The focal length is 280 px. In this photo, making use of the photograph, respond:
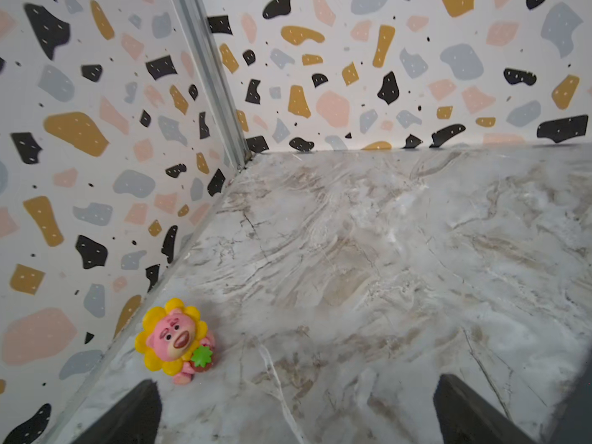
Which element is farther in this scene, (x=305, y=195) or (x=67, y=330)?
(x=305, y=195)

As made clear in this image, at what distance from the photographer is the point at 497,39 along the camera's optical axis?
37.7cm

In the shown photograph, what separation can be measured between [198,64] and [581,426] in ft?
1.938

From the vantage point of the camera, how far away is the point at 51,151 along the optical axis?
0.972 ft

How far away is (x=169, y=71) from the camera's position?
43.5 centimetres

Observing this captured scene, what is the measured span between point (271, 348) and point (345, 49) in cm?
40.4

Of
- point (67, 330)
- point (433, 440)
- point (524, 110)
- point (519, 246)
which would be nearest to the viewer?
point (433, 440)

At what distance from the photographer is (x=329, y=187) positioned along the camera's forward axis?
0.424 m

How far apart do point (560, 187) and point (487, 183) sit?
0.072 m

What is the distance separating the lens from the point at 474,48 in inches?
15.31

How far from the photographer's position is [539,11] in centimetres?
35.2

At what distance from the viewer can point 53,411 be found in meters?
0.292

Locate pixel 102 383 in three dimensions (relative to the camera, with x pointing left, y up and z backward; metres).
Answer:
(0.188, -0.146, -0.264)

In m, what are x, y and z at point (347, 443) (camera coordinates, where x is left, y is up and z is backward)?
(-0.037, -0.148, -0.193)

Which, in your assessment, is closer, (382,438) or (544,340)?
(382,438)

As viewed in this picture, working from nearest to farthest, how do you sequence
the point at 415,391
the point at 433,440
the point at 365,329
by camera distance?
the point at 433,440 < the point at 415,391 < the point at 365,329

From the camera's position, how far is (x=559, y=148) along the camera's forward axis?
0.390m

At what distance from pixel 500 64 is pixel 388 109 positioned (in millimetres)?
151

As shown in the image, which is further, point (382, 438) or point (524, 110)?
point (524, 110)

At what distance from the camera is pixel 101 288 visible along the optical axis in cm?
34.4

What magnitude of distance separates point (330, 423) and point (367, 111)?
0.426m

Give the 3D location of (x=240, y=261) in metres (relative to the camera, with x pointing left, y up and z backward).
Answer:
(0.069, -0.047, -0.347)

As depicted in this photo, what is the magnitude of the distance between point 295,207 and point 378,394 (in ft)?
0.816
